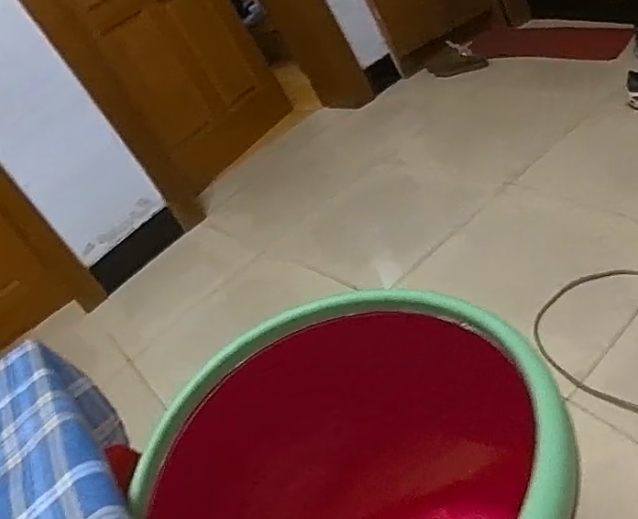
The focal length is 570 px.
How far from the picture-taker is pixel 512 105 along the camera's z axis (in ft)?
5.84

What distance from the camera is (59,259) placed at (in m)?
1.78

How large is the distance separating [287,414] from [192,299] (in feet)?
4.22

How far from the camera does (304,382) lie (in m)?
0.36

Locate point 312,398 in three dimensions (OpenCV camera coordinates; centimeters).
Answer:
(-0.4, 9.0, 36.2)

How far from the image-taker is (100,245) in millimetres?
1838

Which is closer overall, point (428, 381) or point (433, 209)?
point (428, 381)

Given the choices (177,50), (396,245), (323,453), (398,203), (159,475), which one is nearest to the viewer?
(159,475)

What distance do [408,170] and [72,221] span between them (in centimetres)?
107.7

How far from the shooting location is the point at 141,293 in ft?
5.81

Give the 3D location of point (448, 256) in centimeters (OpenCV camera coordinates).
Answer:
(29.2, -1.7, 126.9)

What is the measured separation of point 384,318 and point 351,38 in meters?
2.14

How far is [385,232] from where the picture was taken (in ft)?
4.77

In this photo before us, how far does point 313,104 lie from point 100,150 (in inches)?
43.33

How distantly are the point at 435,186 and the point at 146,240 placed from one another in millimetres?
1000

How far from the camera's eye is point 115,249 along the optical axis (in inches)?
73.56

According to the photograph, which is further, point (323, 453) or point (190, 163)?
point (190, 163)

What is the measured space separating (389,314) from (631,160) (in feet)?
4.19

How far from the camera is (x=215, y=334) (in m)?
1.41

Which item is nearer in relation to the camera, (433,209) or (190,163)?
(433,209)

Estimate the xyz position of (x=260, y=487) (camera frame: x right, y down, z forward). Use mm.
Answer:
(-38, 154, 362)

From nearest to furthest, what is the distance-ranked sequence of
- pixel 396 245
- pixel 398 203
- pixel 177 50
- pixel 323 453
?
pixel 323 453 < pixel 396 245 < pixel 398 203 < pixel 177 50

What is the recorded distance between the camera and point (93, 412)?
466 millimetres
